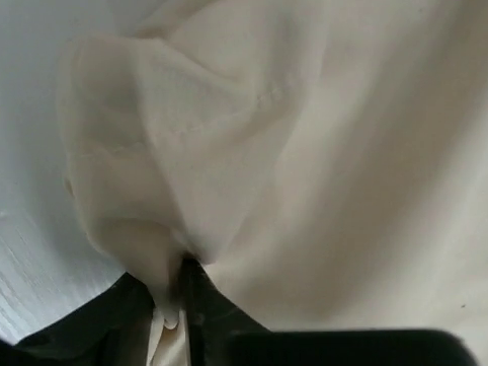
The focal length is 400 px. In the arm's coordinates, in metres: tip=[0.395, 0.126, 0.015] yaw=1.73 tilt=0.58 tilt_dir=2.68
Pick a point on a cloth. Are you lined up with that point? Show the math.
Cloth: at (299, 131)
Where the gripper would land: (169, 262)
Error right in the image ~ 0.050 m
Error up in the image ~ 0.048 m
Image right, in the arm's axes = (cos(yaw), sin(yaw)) = (cos(1.73), sin(1.73)) = (-0.159, 0.987)
Image up, in the arm's axes = (-sin(yaw), cos(yaw)) = (-0.987, -0.159)
Move = error right * image right + error up * image up = 0.050 * (-0.159, 0.987) + 0.048 * (-0.987, -0.159) = (-0.055, 0.042) m
New position = tip + move = (0.395, 0.126) + (-0.055, 0.042) = (0.340, 0.168) m
Distance to move = sqrt((-0.055)**2 + 0.042**2) = 0.069 m
Lined up (within 0.02 m)? 0.069 >= 0.02, so no
